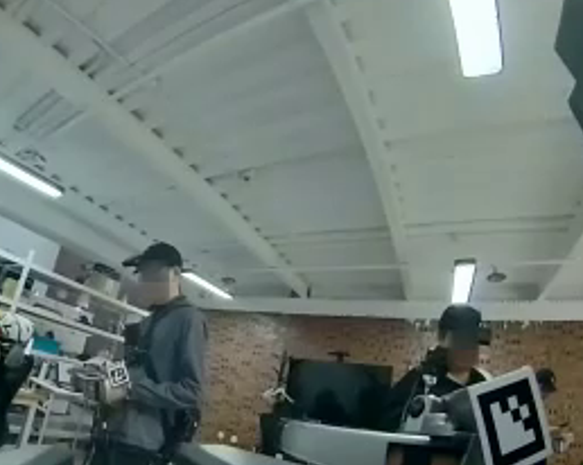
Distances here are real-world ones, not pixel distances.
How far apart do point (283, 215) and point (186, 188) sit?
113.2 centimetres

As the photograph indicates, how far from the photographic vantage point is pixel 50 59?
1722 mm

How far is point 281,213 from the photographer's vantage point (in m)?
3.70

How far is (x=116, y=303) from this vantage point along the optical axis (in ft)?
12.01

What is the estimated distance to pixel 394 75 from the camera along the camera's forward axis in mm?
2127

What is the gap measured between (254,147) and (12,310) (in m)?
2.69

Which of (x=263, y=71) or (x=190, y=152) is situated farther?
(x=190, y=152)

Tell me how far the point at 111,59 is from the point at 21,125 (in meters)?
1.29

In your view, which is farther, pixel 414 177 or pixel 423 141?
pixel 414 177

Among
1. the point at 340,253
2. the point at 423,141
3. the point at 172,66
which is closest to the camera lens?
the point at 172,66

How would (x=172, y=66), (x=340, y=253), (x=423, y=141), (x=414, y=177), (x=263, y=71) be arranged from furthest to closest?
(x=340, y=253) → (x=414, y=177) → (x=423, y=141) → (x=263, y=71) → (x=172, y=66)

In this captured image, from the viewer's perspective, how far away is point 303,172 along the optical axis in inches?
120.36

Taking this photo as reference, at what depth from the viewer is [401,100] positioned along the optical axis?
2299 millimetres

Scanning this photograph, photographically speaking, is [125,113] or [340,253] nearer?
[125,113]

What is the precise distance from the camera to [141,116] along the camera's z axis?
94.53 inches

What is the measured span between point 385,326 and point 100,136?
169.34 inches

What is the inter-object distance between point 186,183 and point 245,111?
0.90m

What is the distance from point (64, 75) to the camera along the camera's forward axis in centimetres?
181.4

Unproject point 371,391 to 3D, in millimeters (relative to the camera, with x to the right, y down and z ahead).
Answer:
(981, 1707, 3823)

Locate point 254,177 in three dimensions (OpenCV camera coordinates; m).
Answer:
(-0.315, -0.497, 3.143)

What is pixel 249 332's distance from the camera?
17.803 feet

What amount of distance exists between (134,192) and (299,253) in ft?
7.31

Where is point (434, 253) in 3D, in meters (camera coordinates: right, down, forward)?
(1.640, 0.217, 4.179)
